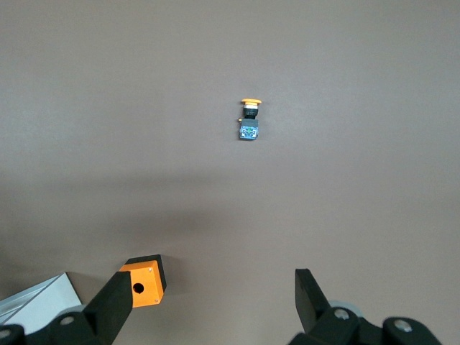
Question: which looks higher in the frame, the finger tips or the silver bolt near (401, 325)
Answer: The finger tips

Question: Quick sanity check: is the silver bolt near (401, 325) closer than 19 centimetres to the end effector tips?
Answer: Yep

